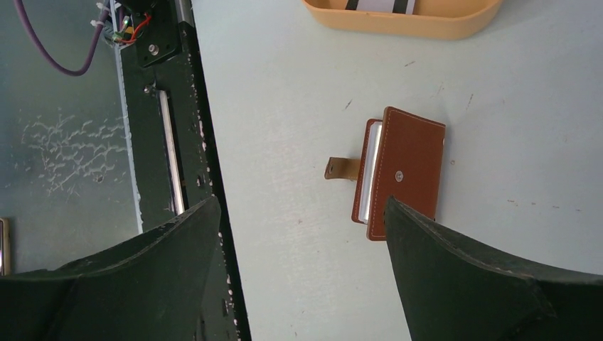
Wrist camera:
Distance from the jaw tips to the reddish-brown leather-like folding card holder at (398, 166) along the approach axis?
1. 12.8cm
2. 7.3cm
2
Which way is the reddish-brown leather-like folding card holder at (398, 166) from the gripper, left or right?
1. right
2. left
1
